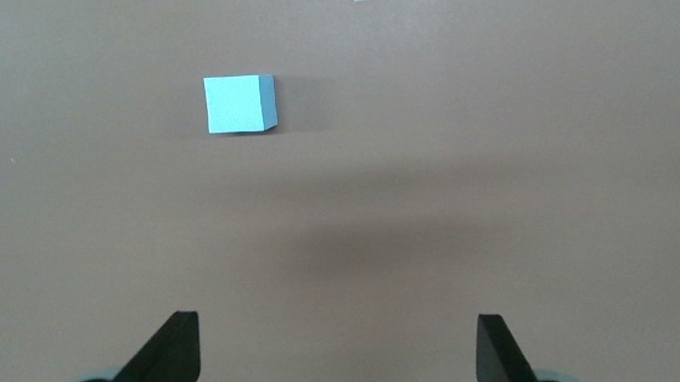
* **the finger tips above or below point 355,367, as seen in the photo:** above
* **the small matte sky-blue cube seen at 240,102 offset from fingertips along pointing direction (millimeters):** 346
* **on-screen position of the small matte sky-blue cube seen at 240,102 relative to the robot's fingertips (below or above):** above
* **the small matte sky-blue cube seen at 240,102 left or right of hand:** left
